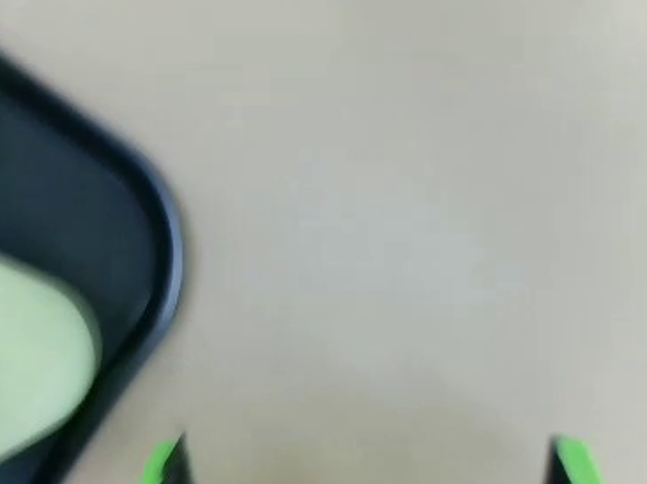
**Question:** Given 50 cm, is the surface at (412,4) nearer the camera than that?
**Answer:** yes

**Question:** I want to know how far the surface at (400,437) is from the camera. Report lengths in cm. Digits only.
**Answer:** 25.4

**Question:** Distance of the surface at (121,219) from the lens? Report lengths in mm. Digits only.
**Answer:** 253

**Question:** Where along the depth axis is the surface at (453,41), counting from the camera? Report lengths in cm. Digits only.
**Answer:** 28.1

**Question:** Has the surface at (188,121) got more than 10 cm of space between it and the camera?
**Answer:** yes

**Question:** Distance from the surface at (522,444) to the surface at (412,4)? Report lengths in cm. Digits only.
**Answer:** 20.4

